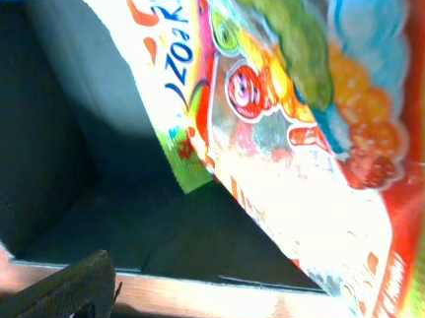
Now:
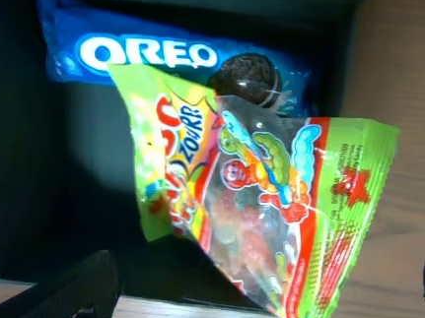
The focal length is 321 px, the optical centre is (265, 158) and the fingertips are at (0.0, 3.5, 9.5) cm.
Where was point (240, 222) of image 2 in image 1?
[270, 179]
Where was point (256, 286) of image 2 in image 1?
[319, 275]
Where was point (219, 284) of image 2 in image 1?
[275, 254]
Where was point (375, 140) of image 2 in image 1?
out of view
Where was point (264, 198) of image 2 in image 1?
[296, 136]
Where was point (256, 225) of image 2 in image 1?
[298, 186]
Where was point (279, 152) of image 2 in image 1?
[293, 16]
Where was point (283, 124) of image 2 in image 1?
out of view
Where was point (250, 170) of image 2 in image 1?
[265, 80]
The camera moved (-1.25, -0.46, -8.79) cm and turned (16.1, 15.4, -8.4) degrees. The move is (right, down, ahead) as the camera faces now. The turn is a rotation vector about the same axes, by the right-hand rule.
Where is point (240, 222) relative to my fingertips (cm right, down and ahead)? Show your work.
In image 1: (270, 179)
Lens distortion: small
With the camera's turn undone = (270, 179) rotated by (-16.1, -15.4, 8.4) degrees = (169, 270)
Disparity in x = 169 - 240 = -71 px
Pixels from centre = 169 - 265 = -96 px
Depth = (focal length * move right - pixels from centre * move ahead) / disparity = (321 * (-1.25) - (-96) * (-8.79)) / (-71) = (-401.25 - 843.84) / (-71) = -1245.09 / (-71) = 17.5 cm
Right of the camera = (x - centre x) * depth / focal length = (240 - 265) * 17.5 / 321 = -1.4 cm
Down from the camera = (y - centre y) * depth / focal length = (222 - 158) * 17.5 / 321 = 3.5 cm
From the fingertips = (right, down, depth) - fingertips = (-1.4, 3.5, 17.5) - (0.0, 3.5, 9.5) = (-1.4, 0.0, 8.0) cm
Between the fingers? no
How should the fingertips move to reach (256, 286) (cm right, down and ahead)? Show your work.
In image 1: (319, 275)
Lens distortion: small
With the camera's turn undone = (319, 275) rotated by (-16.1, -15.4, 8.4) degrees = (205, 393)
Disparity in y = 393 - 286 = 107 px
Pixels from centre = 393 - 158 = 235 px
Depth = (focal length * move down - pixels from centre * move ahead) / disparity = (321 * (-0.46) - 235 * (-8.79)) / 107 = (-147.66 - (-2065.65)) / 107 = 1917.99 / 107 = 17.9 cm
Right of the camera = (x - centre x) * depth / focal length = (256 - 265) * 17.9 / 321 = -0.5 cm
Down from the camera = (y - centre y) * depth / focal length = (286 - 158) * 17.9 / 321 = 7.1 cm
From the fingertips = (right, down, depth) - fingertips = (-0.5, 7.1, 17.9) - (0.0, 3.5, 9.5) = (-0.5, 3.6, 8.4) cm
Between the fingers? no
